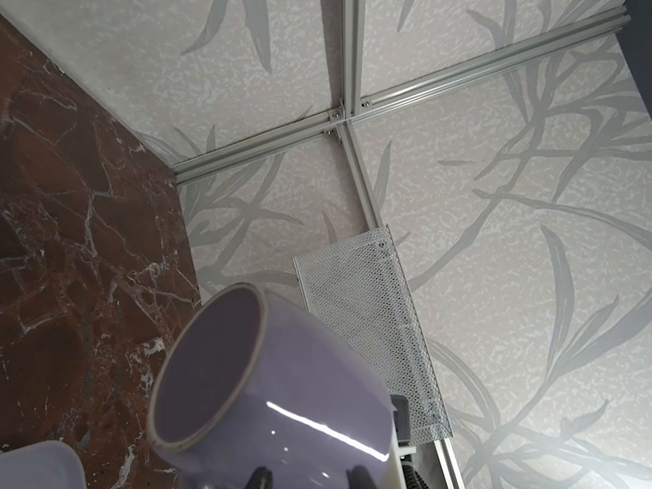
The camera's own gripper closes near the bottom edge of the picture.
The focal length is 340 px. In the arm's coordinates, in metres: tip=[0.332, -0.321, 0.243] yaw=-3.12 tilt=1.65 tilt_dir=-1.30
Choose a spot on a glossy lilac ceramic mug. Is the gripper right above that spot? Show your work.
Glossy lilac ceramic mug: pixel (266, 395)
Where the gripper would land: left of the picture
Error right in the picture ≈ -0.016 m (measured parallel to the ground, though from here the point appears right of the landing spot)
Error up in the picture ≈ 0.024 m
Picture right, in the arm's axes = (cos(yaw), sin(yaw)) = (cos(-3.12), sin(-3.12)) = (-1.000, -0.022)
Picture up, in the arm's axes = (-sin(yaw), cos(yaw)) = (0.022, -1.000)
Move = error right × picture right + error up × picture up = -0.016 × (-1.000, -0.022) + 0.024 × (0.022, -1.000) = (0.017, -0.024) m
New position = tip + move = (0.332, -0.321) + (0.017, -0.024) = (0.349, -0.345) m
Length of the move = √(0.017² + (-0.024)²) = 0.029 m
Lined up (within 0.02 m)? 0.029 ≥ 0.02, so no
